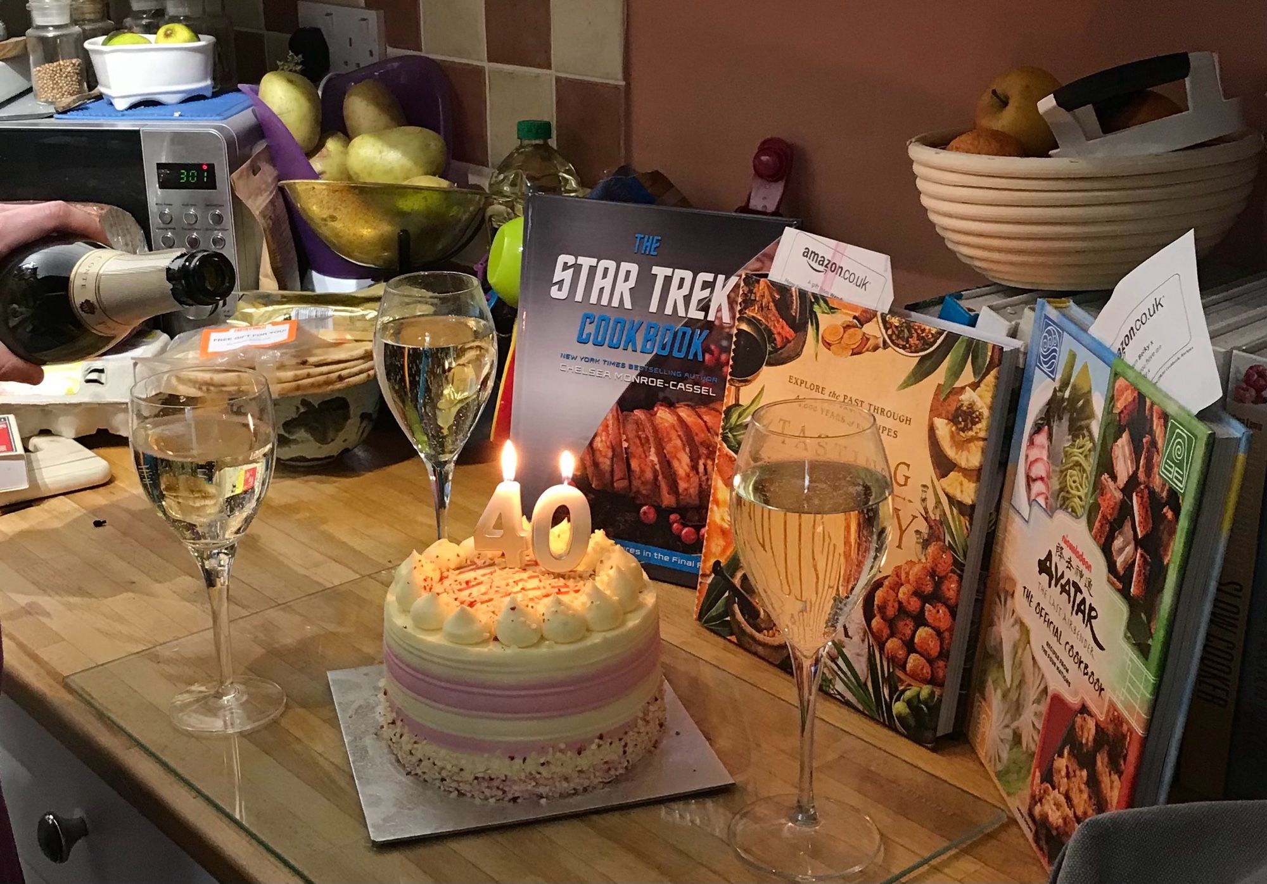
Can you tell how far the cookbook located at (x=1095, y=581) is from the camera? No need to be exact.

958 millimetres

Estimate how far from the lens the white note card located at (x=1164, y=325) is. No need to be exact.

935 millimetres

Checking: how far is the pink striped cake located at (x=521, y=671) from my camera right now? No need to be exact.

1009 millimetres

